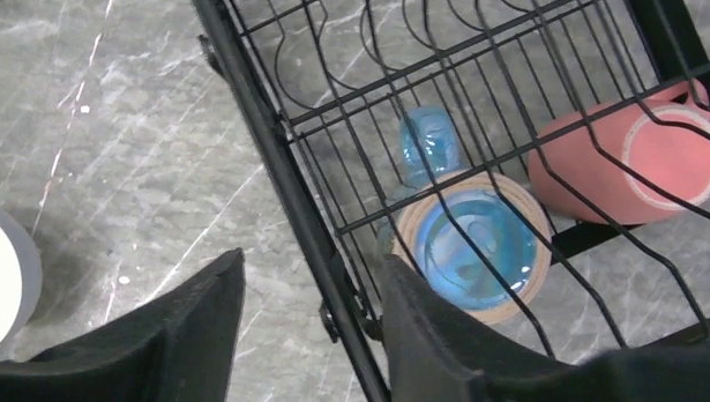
(1) How much is the distance from the spot at pixel 104,15 to the spot at pixel 480,343? I need it in millimeters. No need to be exact. Number only.
Solution: 422
(2) Let me know whether the spot at pixel 90,233 is farther from the camera than 500 mm. True or false?
Solution: False.
(3) Of the two, the spot at pixel 274,318 and the spot at pixel 480,343, which is closest to the camera?
Solution: spot at pixel 480,343
(4) Estimate the camera's range to the spot at pixel 525,299. I need it in millimeters. No need to be exact. Number only.
Solution: 267
(5) Give me the direct distance from the spot at pixel 525,299 to the spot at pixel 493,119. I need it in millimeters. No need to be exact. Number only.
Solution: 180
(6) Where along the depth axis is the spot at pixel 493,119, counting from the camera? I need it in millimeters. No need to be exact. Number only.
Solution: 403
(7) i need the depth for the spot at pixel 104,15
I need it in millimeters. No need to be exact. Number only.
Solution: 394
